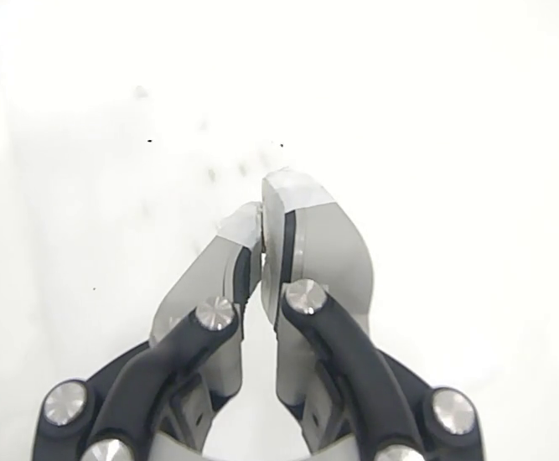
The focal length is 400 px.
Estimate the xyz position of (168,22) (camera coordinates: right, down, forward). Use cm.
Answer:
(-6.6, -12.8, 23.0)

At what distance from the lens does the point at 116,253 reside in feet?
0.650

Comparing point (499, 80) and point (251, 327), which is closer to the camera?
point (251, 327)

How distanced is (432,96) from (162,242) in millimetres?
179

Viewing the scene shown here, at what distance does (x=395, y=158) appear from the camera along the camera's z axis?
0.228 meters

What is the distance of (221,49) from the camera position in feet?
0.755

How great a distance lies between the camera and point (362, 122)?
0.757 ft

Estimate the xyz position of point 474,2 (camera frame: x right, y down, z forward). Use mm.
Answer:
(133, -154, 264)

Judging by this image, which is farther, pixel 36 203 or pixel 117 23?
pixel 117 23

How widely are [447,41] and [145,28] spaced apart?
191mm

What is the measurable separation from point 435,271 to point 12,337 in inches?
8.57

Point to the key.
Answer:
[262, 236]

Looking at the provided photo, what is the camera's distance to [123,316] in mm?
192

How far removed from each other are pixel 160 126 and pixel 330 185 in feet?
0.328

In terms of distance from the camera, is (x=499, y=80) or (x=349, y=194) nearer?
(x=349, y=194)

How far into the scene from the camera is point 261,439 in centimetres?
18.9

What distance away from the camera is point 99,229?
0.654ft

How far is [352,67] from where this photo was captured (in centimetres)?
23.8
